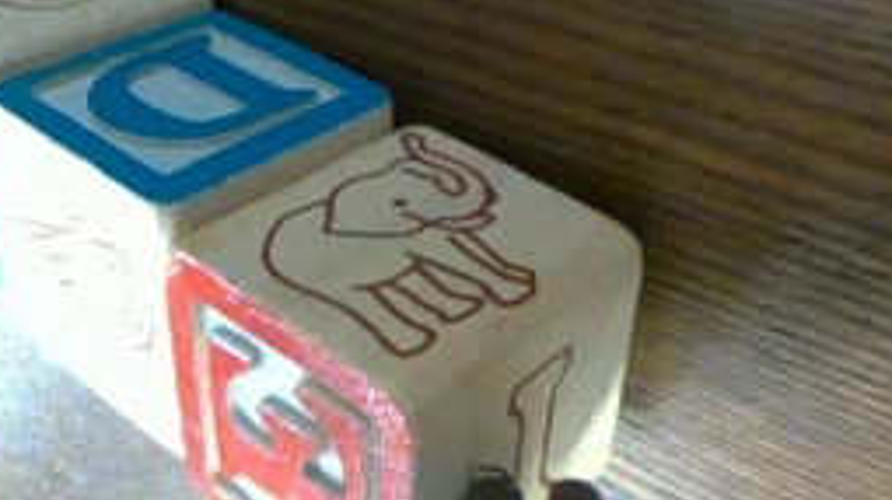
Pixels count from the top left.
Q1. Check the length of the red-lettered pale wooden cube at (407, 298). [millimeters] Tell me briefly.
A1. Probably 44 mm.

Q2. How wide must the gripper open to fit around the red-lettered pale wooden cube at (407, 298)? [millimeters] Answer in a sentence.
A2. I'd estimate 31 mm.

Q3. How far is the red-lettered pale wooden cube at (407, 298) from me, looking through this camera? [millimeters] Answer in a sentence.
A3. The camera is 91 mm from the red-lettered pale wooden cube at (407, 298).

Q4. camera to the blue-lettered cube at (180, 120) distance pls
[millimeters] Answer in a sentence.
A4. It's about 107 mm away.

Q5. distance between the blue-lettered cube at (180, 120) and the red-lettered pale wooden cube at (407, 298)? [millimeters] Tell me briefly.
A5. 31 mm

